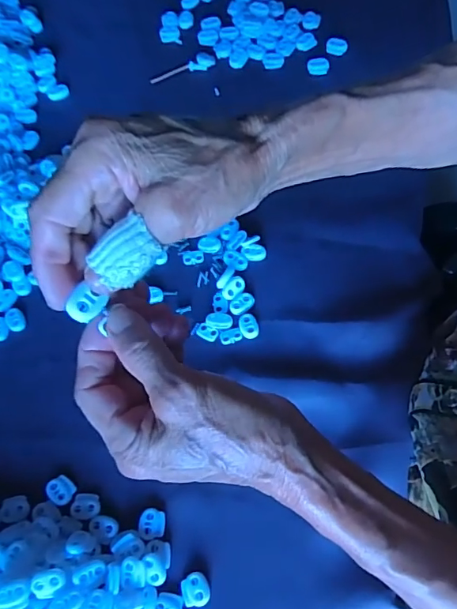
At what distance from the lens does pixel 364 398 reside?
36.0cm

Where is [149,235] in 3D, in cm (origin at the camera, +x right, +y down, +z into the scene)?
(-3.3, -2.8, 21.8)

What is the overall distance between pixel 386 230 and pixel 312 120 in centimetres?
21.3

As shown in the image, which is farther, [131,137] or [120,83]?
[120,83]

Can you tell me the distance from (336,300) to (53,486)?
0.270m

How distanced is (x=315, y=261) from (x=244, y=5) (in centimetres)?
33.4

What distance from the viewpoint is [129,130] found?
0.710 feet

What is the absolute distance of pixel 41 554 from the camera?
337 millimetres

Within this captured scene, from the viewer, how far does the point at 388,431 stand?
341mm

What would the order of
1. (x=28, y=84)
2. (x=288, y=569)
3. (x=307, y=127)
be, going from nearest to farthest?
(x=307, y=127)
(x=288, y=569)
(x=28, y=84)

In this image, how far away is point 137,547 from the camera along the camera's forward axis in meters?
0.333

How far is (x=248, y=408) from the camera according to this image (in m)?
0.213

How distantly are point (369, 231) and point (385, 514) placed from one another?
278 mm

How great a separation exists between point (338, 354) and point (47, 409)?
242mm

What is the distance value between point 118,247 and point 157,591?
0.245 m

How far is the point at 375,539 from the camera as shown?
0.690 ft

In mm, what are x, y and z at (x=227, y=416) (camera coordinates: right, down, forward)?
(0, 50, 210)

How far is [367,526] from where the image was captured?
0.213m

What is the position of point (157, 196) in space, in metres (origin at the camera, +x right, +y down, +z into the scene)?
(-0.028, -0.044, 0.213)

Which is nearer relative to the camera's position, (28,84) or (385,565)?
(385,565)

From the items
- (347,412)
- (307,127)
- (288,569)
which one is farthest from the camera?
(347,412)

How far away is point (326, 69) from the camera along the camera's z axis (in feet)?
1.761

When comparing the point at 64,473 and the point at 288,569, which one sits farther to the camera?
the point at 64,473
